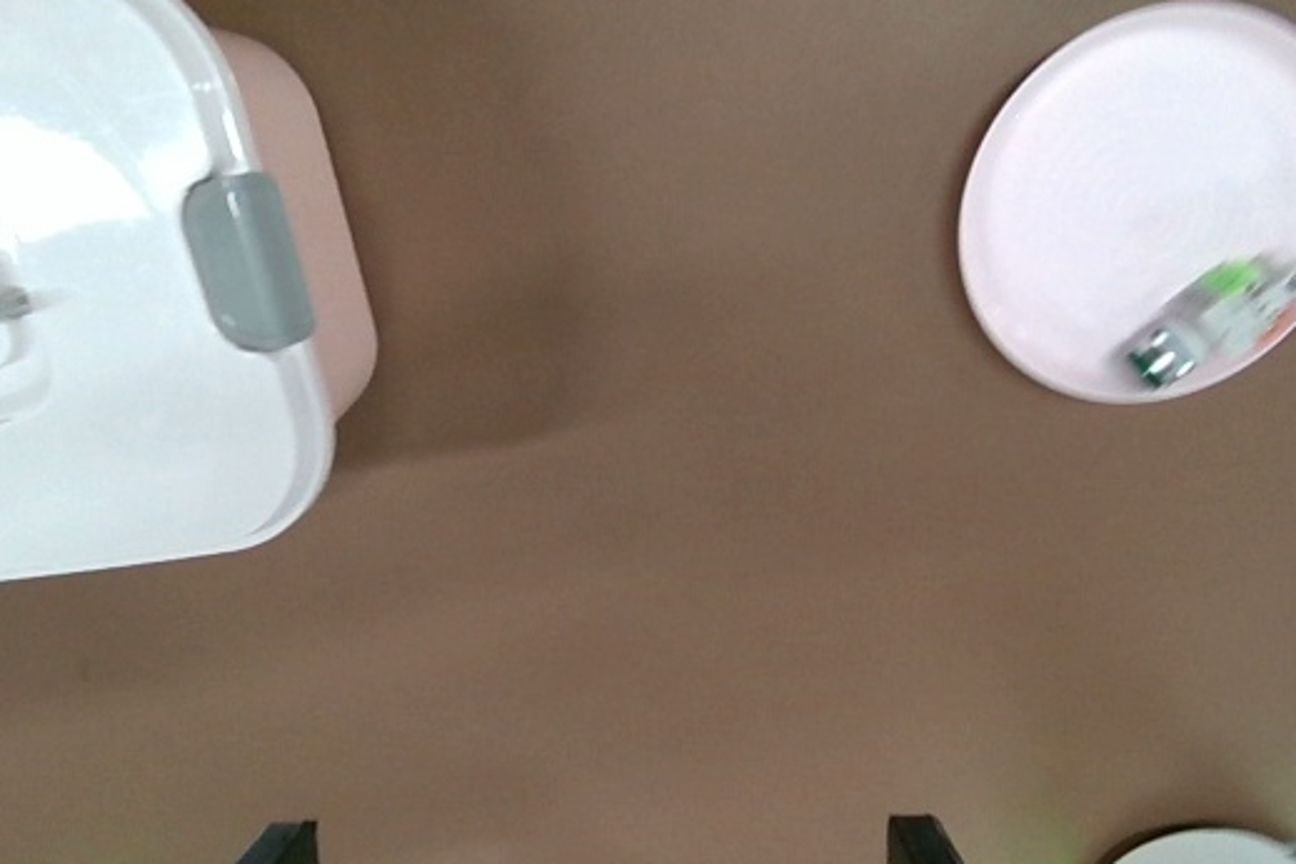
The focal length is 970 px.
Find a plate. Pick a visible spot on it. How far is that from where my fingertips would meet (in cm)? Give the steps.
Where the fingertips would meet: pixel (603, 837), depth ~ 16.4 cm
Plate: pixel (1187, 138), depth ~ 46.2 cm
Ahead = object depth - fingertip depth = 46.2 - 16.4 = 29.8 cm
Right of the fingertips ~ 26.2 cm
Down from the fingertips ~ -22.7 cm
Total distance = sqrt(ahead**2 + right**2 + down**2) = sqrt(29.8**2 + 26.2**2 + (-22.7)**2) = 45.7 cm
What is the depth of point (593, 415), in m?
0.545
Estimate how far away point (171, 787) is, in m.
0.679
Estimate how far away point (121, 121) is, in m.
0.352
